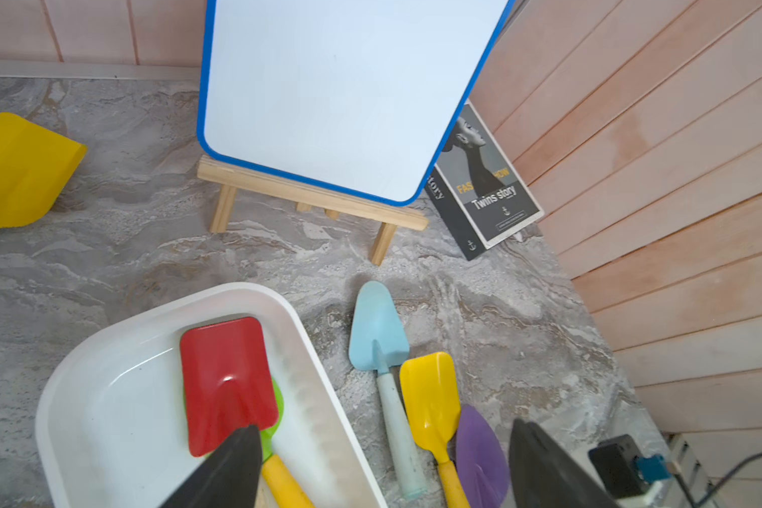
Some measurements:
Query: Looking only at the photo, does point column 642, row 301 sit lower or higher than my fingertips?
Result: higher
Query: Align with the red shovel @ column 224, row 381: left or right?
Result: left
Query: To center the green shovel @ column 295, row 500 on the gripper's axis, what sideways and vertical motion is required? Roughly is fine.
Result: 7 cm left and 20 cm down
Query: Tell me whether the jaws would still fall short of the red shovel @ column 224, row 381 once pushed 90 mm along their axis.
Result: yes
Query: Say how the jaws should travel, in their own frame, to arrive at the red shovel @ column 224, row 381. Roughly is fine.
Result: 13 cm left, 13 cm down and 14 cm forward
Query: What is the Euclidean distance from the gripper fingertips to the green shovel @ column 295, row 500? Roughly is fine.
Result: approximately 23 cm
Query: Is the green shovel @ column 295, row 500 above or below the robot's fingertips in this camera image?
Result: below
